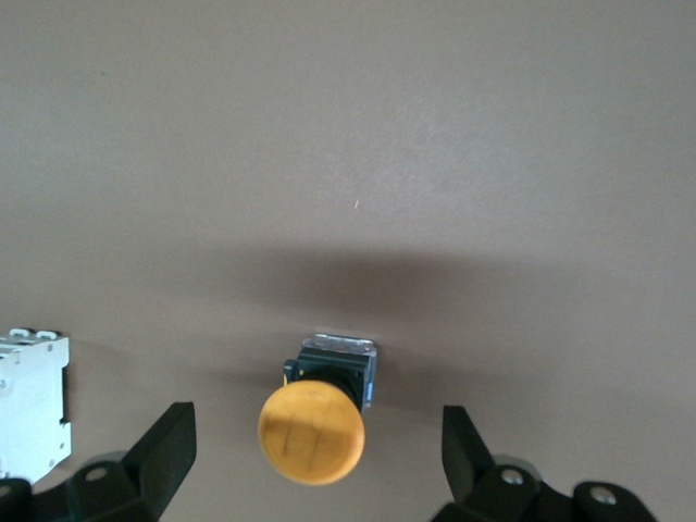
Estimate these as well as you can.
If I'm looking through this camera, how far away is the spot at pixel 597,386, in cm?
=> Roughly 21.2 centimeters
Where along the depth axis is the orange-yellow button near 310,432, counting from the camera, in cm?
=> Roughly 14.5 centimeters
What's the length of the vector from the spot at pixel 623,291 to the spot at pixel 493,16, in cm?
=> Roughly 14.9 centimeters
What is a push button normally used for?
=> It is pressed to operate a machine or an electrical circuit.
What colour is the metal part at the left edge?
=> The metal part at the left edge is white or silvery.
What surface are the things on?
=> They are on a plain, smooth, grey-beige surface.
